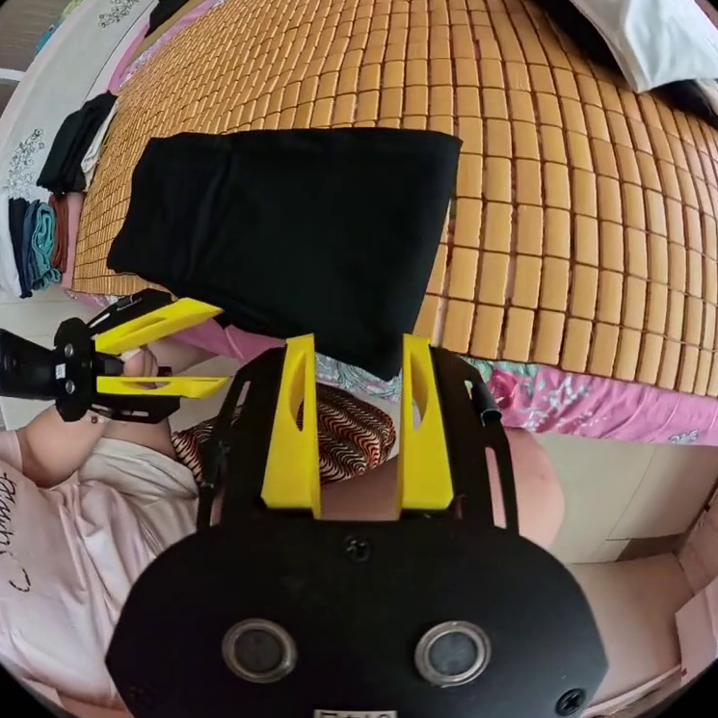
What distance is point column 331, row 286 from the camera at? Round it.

~8 inches

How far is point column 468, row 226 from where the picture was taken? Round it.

~7 inches

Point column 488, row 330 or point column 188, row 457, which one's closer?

Point column 488, row 330

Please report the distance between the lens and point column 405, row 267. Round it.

~7 inches

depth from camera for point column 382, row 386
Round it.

~9 inches

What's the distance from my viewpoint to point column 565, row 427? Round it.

~7 inches

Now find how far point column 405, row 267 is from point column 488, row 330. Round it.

~3 inches

